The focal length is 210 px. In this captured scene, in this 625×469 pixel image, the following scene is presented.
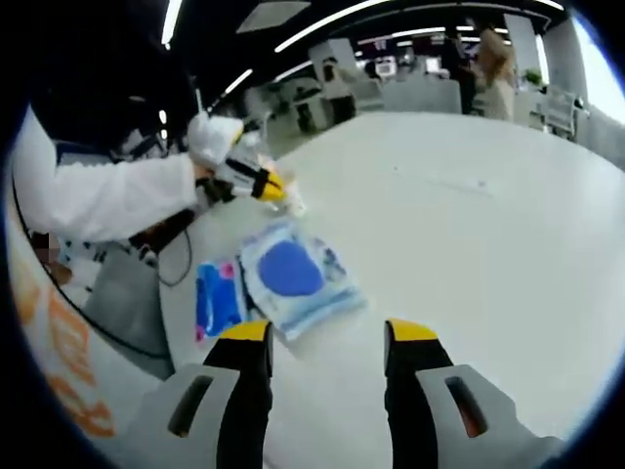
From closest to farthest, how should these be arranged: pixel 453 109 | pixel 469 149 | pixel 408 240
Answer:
pixel 408 240, pixel 469 149, pixel 453 109

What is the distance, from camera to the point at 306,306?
0.23 m

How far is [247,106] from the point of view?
3742mm

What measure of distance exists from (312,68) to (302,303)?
4559 mm

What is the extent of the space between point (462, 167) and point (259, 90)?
4.58 m

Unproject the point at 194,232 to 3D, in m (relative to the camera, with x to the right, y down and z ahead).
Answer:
(-0.395, 0.010, 0.548)

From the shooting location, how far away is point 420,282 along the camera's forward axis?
22.4 cm

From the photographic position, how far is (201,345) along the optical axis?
0.24 meters

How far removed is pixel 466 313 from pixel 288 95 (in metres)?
4.67

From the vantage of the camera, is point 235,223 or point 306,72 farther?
point 306,72

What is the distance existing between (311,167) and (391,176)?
10.35 inches

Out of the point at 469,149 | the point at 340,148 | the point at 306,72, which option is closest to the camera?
the point at 469,149

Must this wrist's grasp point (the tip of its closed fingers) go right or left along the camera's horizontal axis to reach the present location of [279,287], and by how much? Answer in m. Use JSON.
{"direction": "left", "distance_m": 0.068}

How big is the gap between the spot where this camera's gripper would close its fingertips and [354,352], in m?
0.10

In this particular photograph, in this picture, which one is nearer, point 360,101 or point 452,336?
point 452,336

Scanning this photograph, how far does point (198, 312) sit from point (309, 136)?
13.792 feet

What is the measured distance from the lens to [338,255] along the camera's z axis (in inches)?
11.90

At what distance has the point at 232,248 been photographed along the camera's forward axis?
40.6 centimetres

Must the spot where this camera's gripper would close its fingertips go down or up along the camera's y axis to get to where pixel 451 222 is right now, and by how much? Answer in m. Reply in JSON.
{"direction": "up", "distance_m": 0.065}

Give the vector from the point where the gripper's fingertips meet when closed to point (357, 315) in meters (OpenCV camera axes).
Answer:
(0.028, 0.044, 0.094)

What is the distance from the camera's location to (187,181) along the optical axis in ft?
0.89

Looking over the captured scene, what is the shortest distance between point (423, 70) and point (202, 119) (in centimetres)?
345.1

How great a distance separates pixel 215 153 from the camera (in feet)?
0.81

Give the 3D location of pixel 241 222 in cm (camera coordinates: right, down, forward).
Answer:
(-20.0, -1.6, 48.0)

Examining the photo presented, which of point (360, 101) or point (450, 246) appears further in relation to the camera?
point (360, 101)

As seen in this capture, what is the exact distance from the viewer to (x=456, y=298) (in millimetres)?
190

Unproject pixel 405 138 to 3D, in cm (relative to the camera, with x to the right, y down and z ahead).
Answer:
(25.6, -28.2, 56.7)
